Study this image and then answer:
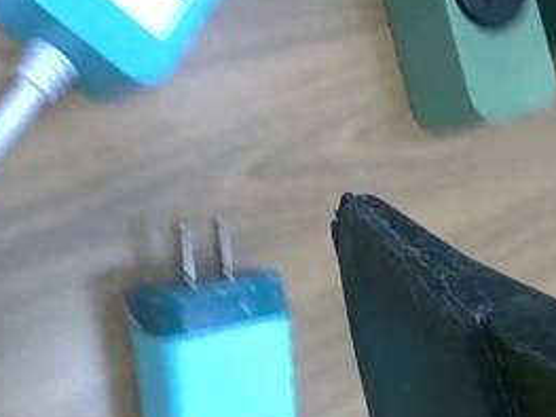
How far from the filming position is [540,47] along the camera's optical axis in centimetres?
30.3

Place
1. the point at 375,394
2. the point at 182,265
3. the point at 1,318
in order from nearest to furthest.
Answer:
the point at 375,394 → the point at 1,318 → the point at 182,265

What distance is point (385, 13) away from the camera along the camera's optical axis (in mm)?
303

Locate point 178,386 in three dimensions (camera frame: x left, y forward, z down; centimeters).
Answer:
(2.7, 22.1, 4.6)

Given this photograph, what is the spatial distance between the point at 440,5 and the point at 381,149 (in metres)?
0.054

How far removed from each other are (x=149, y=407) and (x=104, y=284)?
3.6 centimetres

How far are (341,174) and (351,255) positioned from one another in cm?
14.2

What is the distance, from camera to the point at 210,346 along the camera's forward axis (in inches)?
8.89

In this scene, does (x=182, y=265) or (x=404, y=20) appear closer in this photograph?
(x=182, y=265)

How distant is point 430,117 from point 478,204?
42 mm

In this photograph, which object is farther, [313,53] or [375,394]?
[313,53]

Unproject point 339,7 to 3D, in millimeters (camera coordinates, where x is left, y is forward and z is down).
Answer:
(-21, 291, -71)

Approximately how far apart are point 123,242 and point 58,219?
0.84 inches

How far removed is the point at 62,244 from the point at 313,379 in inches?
3.79

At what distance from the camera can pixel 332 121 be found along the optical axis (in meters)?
0.287

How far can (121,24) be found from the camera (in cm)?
21.1

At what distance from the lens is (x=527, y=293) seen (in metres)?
0.102

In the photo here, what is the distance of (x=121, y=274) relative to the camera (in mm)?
241

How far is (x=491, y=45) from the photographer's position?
29.0cm

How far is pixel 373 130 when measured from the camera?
297mm

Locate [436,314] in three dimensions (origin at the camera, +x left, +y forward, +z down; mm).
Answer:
(-18, 101, 12)

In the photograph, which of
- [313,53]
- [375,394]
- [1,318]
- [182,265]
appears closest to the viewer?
[375,394]
